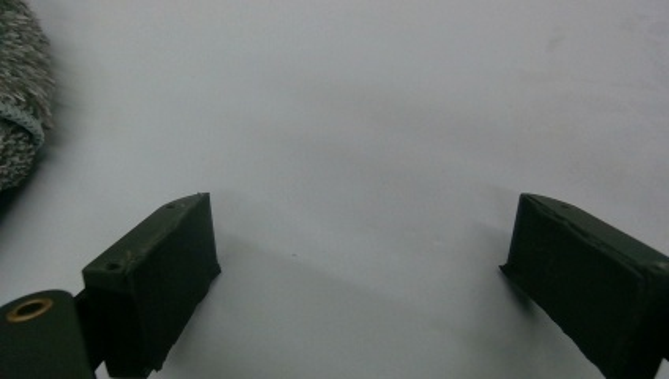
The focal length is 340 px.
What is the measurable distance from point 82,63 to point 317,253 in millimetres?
140

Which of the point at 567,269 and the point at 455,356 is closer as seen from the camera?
the point at 567,269

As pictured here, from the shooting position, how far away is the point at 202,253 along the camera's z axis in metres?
0.09

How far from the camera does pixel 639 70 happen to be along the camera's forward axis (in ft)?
0.46

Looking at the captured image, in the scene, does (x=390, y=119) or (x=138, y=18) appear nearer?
(x=390, y=119)

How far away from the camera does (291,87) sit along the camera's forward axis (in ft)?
0.48

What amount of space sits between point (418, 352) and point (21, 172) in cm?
15.5

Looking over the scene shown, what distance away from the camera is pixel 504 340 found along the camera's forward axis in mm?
108

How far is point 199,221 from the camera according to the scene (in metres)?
0.09

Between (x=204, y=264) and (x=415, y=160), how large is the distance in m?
0.08

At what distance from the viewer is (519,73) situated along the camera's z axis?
0.14m

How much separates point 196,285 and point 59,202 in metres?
0.09

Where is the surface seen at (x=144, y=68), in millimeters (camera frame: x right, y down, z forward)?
(-85, -54, 153)

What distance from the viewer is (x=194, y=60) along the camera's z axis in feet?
0.50

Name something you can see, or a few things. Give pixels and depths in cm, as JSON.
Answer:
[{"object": "grey cloth", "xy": [21, 103], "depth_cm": 10.3}]

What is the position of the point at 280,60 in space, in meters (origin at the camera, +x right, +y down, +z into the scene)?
(-0.024, -0.056, 0.150)

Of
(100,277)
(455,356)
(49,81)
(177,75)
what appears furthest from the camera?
(177,75)

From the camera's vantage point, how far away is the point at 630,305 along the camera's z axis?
2.39 inches
